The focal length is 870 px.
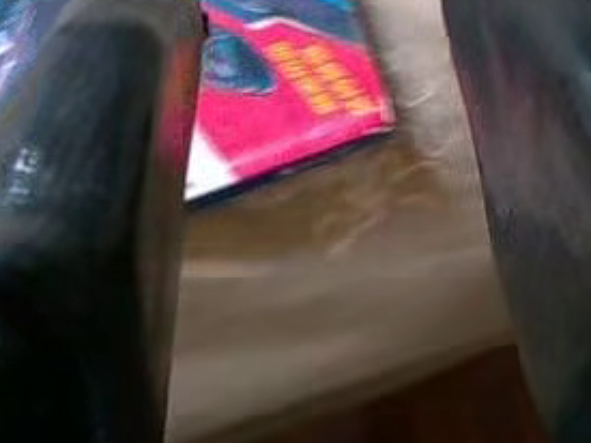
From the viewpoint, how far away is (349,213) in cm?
27.0

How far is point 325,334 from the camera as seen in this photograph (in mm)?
283

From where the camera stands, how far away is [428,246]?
27.0 cm

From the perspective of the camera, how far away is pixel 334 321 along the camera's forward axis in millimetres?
281

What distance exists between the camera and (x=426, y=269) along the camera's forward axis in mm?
273

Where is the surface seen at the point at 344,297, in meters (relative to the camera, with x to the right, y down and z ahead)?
(0.016, 0.024, 0.278)

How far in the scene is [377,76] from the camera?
25.6 centimetres

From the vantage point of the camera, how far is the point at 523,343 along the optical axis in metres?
0.09

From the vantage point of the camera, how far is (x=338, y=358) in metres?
0.29

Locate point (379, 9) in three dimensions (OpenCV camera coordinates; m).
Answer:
(0.027, -0.067, 0.268)

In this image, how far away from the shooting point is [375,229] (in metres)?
0.27
